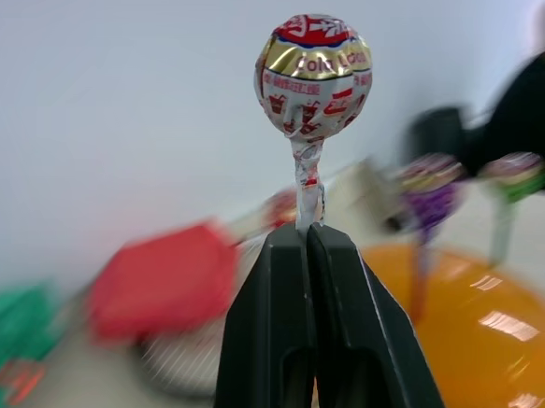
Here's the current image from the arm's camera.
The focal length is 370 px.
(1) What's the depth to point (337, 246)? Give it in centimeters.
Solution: 7.6
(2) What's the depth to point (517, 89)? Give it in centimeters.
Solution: 96.4
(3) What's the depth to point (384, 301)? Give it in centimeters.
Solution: 6.6
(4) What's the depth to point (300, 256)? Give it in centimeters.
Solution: 7.4
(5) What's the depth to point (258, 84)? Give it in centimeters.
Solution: 10.0
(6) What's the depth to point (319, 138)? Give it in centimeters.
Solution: 9.8
